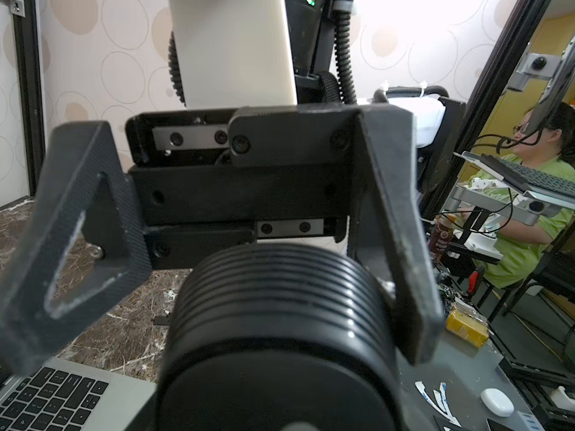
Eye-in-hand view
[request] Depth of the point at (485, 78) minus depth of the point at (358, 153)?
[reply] 553 mm
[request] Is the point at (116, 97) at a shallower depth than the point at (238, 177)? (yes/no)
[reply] No
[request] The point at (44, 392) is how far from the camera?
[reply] 354 mm
